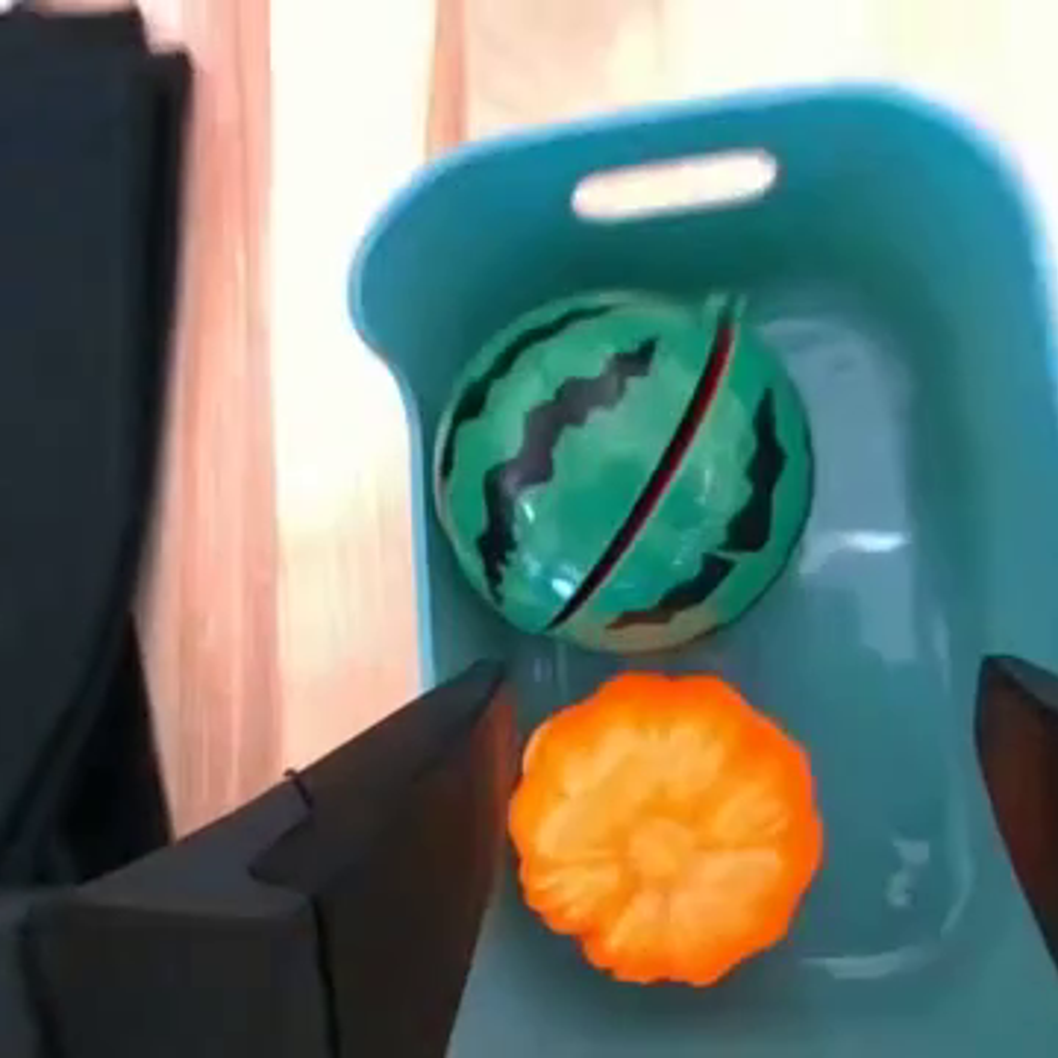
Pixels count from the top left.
Query: Suppose the tupperware was accidentally set down in the orange ball at (665, 827)'s spot. To return it, should it go right or left in this view? Format: JSON
Result: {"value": "right"}
Query: In image coordinates where y increases downward, which object has the smaller y value: the orange ball at (665, 827) or the tupperware? Format: JSON
Result: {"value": "the tupperware"}
Query: If air were blown at the tupperware from the outside inward toward the photo's middle, which way would the tupperware be pushed, left or right? Format: JSON
Result: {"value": "left"}
